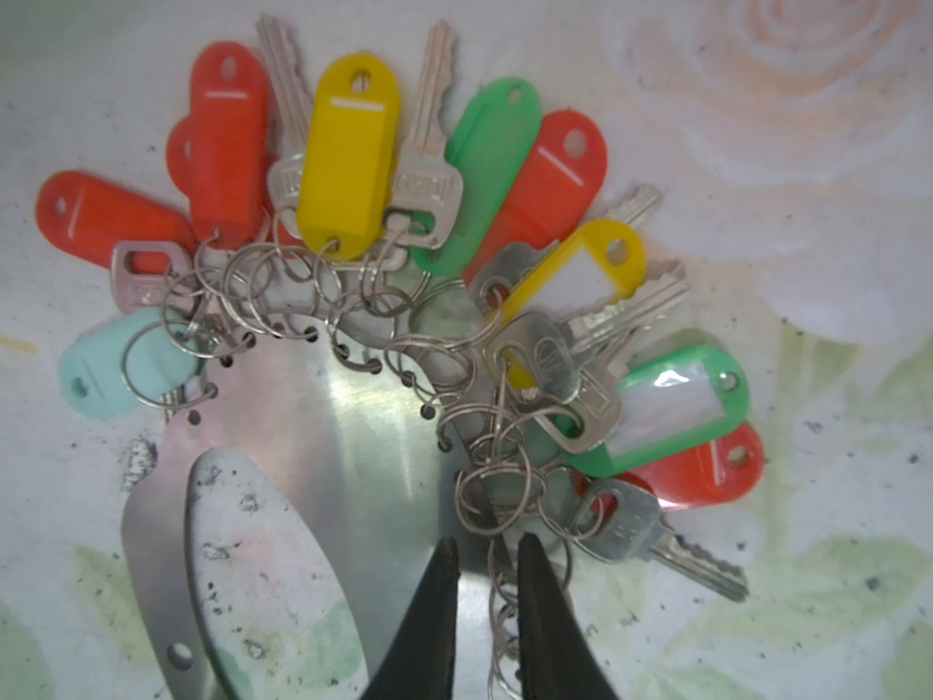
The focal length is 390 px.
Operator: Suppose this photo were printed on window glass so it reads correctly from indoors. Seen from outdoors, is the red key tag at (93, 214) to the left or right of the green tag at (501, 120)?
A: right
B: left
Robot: A
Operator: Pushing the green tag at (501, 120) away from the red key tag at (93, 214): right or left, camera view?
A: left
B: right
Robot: B
